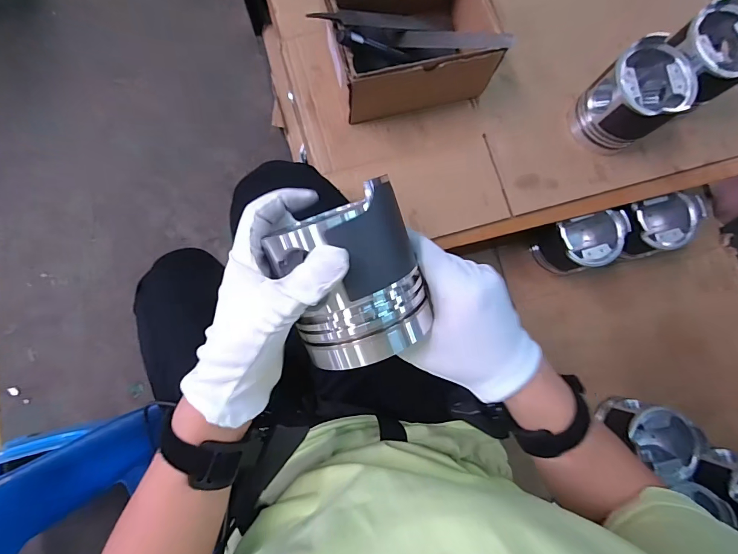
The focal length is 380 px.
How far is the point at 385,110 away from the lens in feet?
1.644

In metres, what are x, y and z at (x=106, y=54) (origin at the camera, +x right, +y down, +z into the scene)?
(-0.607, -0.515, 0.866)

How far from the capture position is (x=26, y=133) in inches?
32.85

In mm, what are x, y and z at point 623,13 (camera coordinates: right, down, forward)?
(385, -399, 582)

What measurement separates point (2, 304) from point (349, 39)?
2.937ft

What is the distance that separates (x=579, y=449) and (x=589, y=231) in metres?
0.393

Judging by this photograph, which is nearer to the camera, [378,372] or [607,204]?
[378,372]

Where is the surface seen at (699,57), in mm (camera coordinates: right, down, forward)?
(399, -265, 466)

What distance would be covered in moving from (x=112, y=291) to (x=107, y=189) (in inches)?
9.49

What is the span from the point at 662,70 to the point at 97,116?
1054 mm

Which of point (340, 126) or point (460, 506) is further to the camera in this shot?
point (340, 126)

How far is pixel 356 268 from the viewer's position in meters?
0.239

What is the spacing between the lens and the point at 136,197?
824 mm

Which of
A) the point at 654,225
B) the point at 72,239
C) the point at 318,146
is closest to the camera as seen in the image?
the point at 318,146

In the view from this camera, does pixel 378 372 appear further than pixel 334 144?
No

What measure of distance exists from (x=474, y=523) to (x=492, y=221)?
15.01 inches

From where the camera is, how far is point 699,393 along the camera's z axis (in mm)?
645

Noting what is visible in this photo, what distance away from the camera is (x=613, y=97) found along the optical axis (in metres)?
0.462

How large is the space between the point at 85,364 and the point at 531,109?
36.15 inches

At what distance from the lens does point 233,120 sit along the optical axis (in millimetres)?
853

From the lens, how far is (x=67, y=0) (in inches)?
34.92

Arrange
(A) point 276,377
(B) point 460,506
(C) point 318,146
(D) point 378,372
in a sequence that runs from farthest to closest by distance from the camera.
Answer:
(C) point 318,146, (D) point 378,372, (A) point 276,377, (B) point 460,506

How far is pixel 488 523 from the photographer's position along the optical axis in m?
0.227
